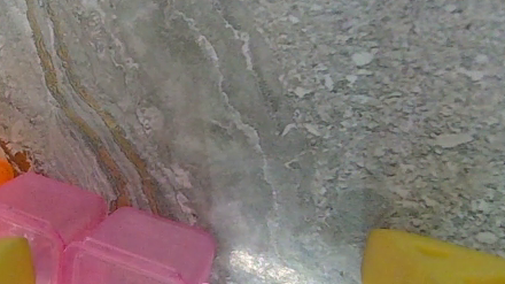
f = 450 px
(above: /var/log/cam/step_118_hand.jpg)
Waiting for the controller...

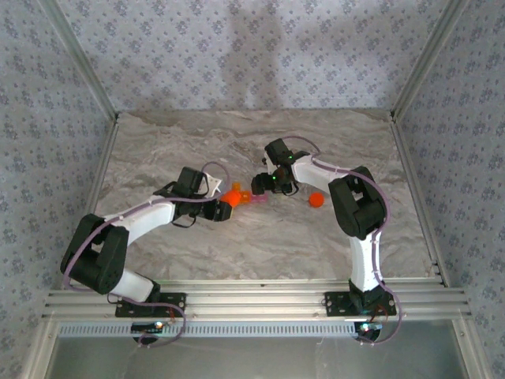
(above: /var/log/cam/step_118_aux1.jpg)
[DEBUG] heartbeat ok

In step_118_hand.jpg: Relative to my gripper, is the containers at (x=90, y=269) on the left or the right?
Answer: Left.
